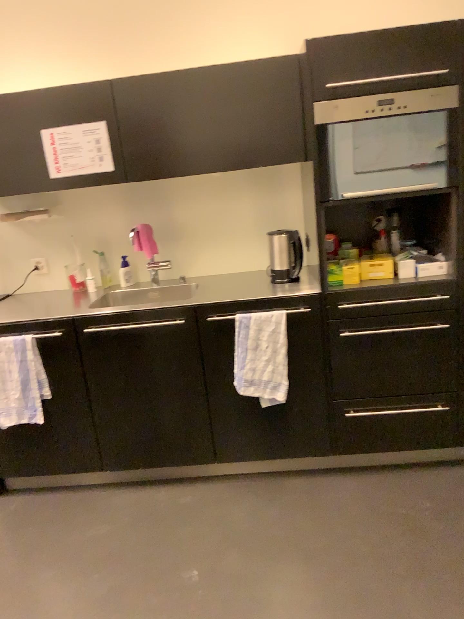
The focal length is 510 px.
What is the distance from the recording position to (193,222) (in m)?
2.76

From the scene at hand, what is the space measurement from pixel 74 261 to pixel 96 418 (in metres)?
0.92

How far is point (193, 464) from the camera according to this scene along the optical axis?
8.07ft

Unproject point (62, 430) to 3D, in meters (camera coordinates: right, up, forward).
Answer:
(-0.81, -0.61, 2.46)

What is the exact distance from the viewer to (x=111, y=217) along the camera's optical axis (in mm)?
2783

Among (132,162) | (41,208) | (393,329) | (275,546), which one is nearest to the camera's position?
(275,546)

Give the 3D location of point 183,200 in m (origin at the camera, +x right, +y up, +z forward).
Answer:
(-0.25, 0.54, 2.73)

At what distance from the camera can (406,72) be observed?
1.94m

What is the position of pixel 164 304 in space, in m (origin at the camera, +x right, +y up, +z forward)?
(-0.30, -0.01, 2.31)

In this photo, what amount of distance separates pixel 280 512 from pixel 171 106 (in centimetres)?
183

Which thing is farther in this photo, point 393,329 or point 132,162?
point 132,162

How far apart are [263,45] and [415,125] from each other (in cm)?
94

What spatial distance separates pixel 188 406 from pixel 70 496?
0.74 m

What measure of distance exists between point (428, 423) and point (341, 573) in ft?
2.67

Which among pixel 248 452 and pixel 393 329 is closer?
pixel 393 329

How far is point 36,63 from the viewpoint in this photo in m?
2.59

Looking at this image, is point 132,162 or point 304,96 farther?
point 132,162

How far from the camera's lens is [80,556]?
2.06 meters

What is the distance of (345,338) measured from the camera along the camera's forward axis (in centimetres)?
224

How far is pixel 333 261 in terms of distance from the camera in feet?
8.11

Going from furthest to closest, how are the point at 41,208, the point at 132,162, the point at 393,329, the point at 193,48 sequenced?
the point at 41,208
the point at 193,48
the point at 132,162
the point at 393,329

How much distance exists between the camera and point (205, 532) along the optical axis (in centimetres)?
212

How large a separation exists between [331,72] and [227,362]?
1262 mm
